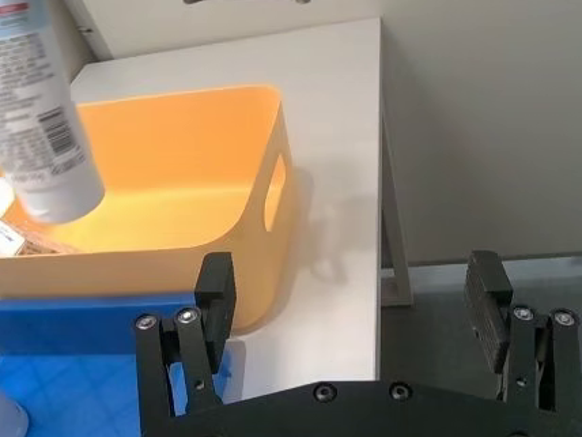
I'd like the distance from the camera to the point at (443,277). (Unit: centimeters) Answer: 153.6cm
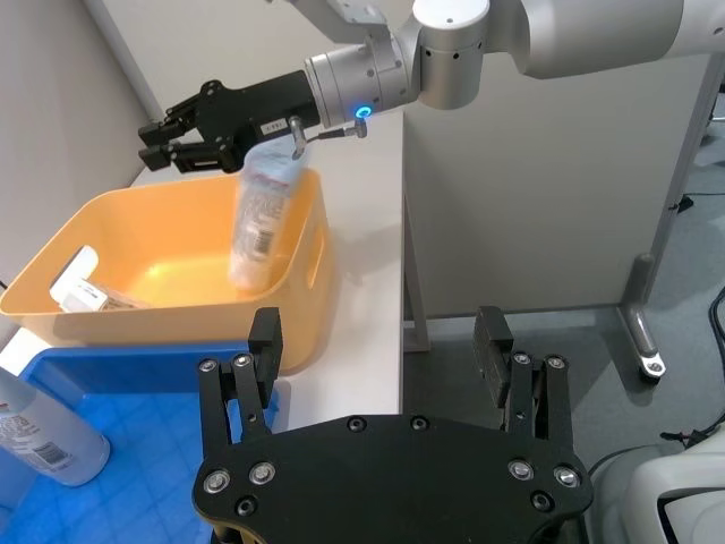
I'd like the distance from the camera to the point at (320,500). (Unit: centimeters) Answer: 10.6cm
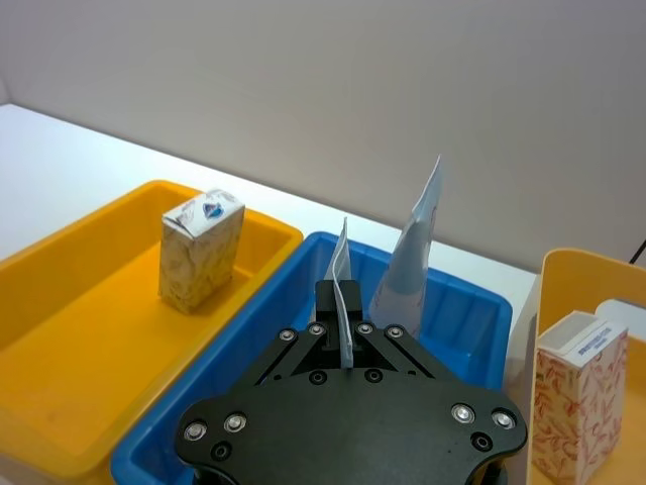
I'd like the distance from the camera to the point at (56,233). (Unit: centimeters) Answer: 30.9cm
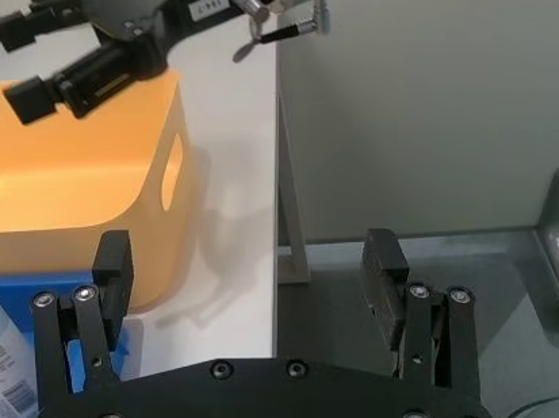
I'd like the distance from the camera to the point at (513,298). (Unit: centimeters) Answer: 144.5cm
